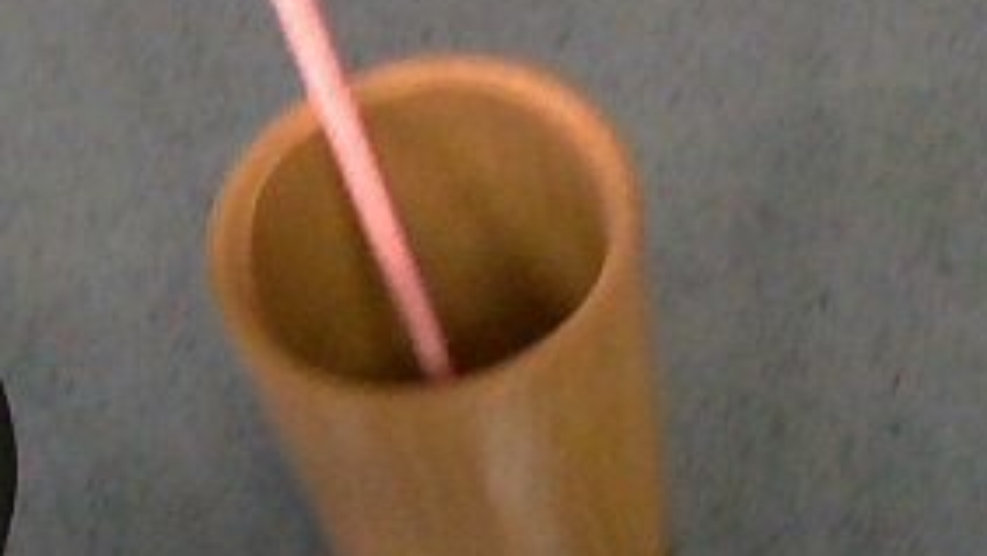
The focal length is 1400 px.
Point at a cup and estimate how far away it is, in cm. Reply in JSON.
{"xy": [491, 498], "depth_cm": 25.7}
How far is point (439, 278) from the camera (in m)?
0.321
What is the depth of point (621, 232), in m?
0.246
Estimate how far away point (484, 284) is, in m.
0.327
